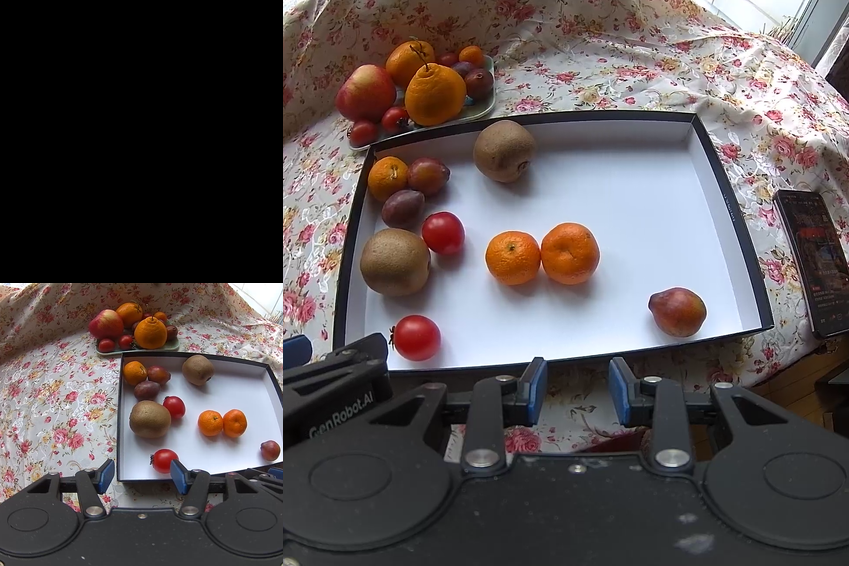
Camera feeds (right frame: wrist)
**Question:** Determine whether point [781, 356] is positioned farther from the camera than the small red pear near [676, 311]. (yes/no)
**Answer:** Yes.

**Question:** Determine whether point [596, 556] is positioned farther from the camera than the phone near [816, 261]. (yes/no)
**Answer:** No.

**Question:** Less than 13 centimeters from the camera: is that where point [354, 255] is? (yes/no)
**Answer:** No.

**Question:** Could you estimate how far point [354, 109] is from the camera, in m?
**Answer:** Around 0.272 meters.

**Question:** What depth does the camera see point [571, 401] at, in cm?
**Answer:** Around 22.7 centimeters.

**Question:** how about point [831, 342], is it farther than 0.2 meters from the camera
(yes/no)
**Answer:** Yes.

